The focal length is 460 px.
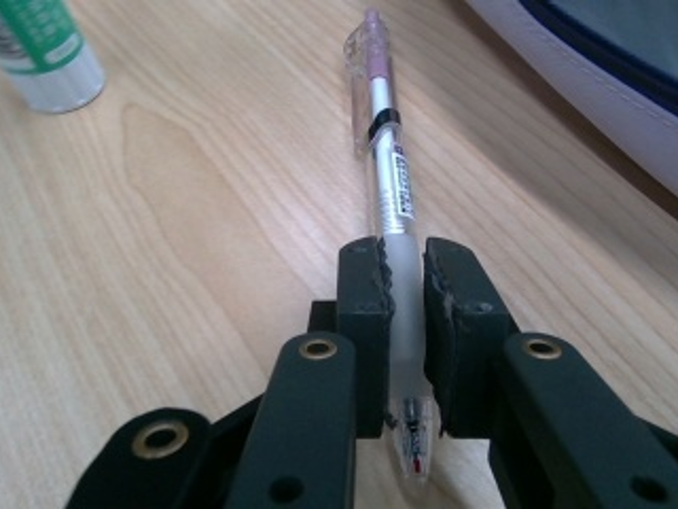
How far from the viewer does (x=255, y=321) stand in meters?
0.11

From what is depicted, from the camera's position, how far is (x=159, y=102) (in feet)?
0.50

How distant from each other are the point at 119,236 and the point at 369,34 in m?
0.10

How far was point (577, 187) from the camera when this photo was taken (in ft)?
0.43

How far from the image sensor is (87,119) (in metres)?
0.15

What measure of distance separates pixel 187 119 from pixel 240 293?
0.214ft

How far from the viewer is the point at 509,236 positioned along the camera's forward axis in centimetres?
12.2

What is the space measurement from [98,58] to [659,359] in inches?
7.66

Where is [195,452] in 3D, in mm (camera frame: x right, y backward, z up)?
(-17, -54, -23)

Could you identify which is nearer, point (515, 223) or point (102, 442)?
point (102, 442)

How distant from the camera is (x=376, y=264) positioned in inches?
3.41

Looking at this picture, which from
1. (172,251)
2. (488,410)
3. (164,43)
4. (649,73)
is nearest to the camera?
(488,410)

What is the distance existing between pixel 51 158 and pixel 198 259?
2.38 inches

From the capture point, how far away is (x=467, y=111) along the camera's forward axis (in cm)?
14.7

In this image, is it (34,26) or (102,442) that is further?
(34,26)

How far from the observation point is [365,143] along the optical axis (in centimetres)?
12.8

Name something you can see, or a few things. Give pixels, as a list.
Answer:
- clear pen (390, 181)

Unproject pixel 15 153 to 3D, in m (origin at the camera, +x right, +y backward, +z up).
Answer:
(-0.097, -0.143, 0.030)
